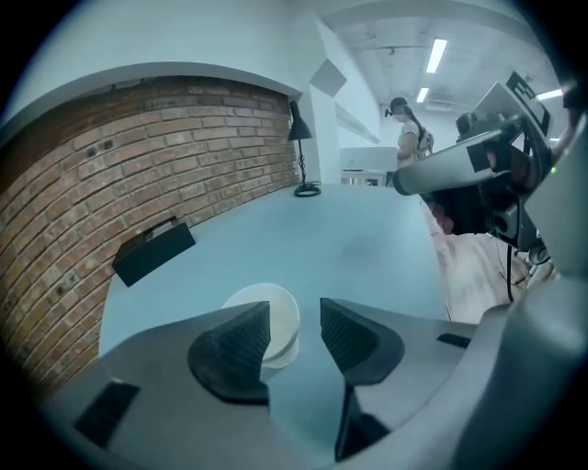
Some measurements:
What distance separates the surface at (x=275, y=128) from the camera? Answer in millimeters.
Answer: approx. 793 mm
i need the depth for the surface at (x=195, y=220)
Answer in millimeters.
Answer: approx. 552 mm
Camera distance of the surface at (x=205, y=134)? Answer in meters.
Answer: approx. 0.49 m
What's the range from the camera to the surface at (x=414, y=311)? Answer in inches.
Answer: approx. 6 in
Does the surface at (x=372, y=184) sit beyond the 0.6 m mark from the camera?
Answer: yep
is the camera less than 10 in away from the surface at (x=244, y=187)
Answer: nope
